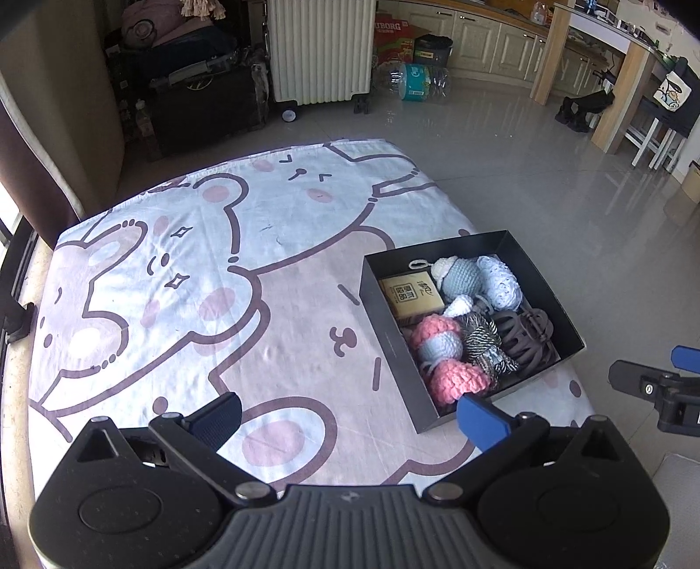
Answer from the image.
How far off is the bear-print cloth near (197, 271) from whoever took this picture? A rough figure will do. 39 cm
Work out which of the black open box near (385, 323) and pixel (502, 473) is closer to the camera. Pixel (502, 473)
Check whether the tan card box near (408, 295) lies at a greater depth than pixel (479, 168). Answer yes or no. No
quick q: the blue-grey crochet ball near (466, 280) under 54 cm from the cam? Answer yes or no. Yes
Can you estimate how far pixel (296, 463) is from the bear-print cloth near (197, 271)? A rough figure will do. 27 cm
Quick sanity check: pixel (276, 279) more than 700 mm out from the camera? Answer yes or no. No
